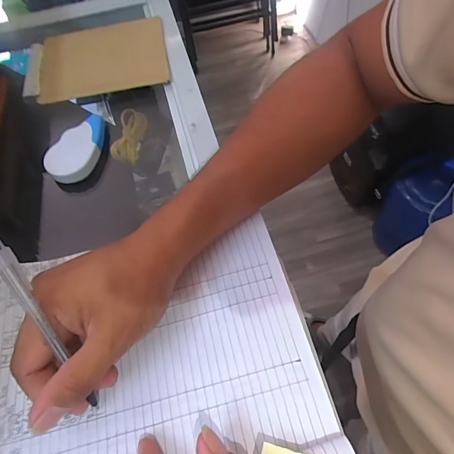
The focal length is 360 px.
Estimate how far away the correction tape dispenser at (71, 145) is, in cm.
36.8
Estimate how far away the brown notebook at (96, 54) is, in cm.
45.0
